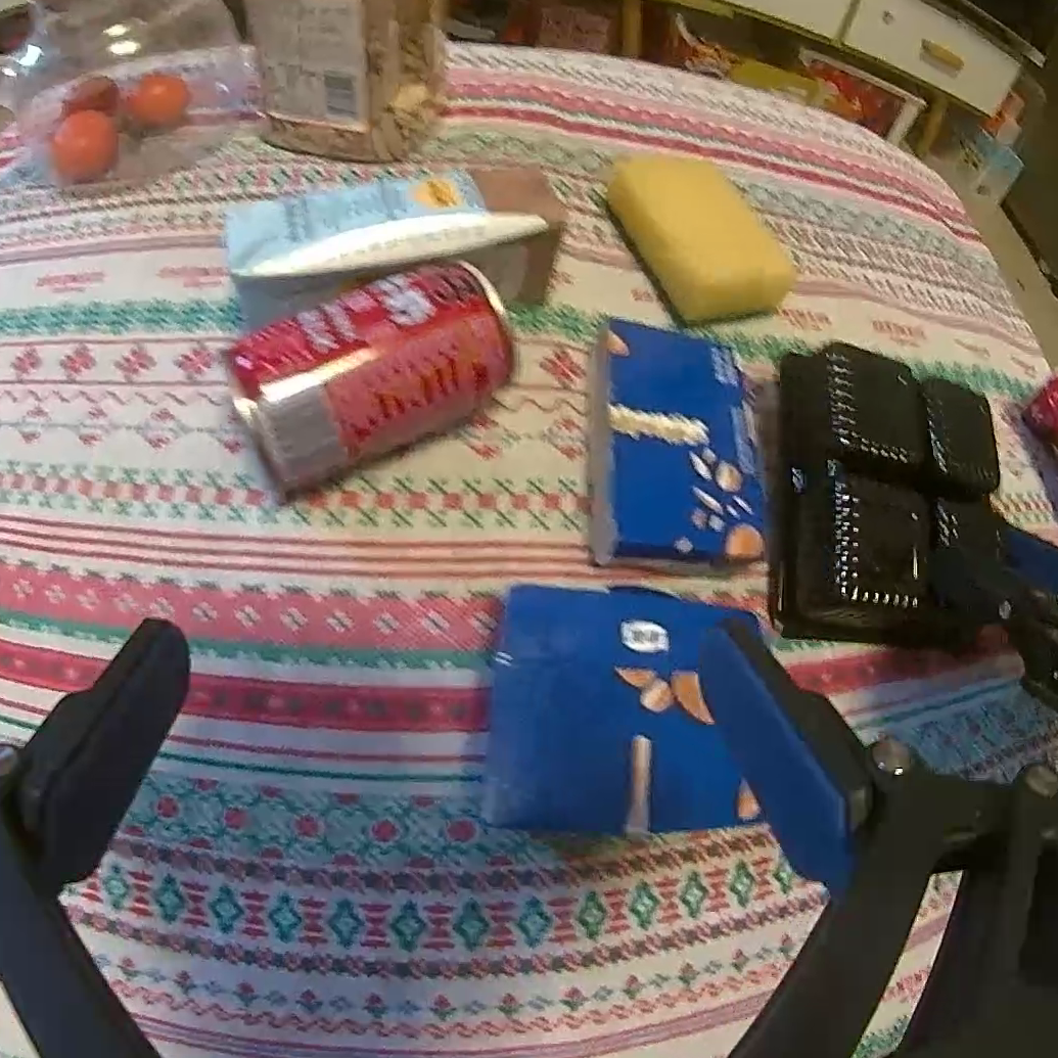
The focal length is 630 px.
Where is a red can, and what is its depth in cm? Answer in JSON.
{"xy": [378, 377], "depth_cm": 17.7}
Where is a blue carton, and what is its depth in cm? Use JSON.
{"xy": [613, 720], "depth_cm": 15.5}
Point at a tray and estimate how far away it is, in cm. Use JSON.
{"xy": [869, 474], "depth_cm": 18.3}
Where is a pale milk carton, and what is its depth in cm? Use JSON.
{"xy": [388, 229], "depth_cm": 20.0}
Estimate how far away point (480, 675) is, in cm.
17.9
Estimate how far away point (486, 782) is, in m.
0.14
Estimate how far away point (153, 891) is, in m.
0.14
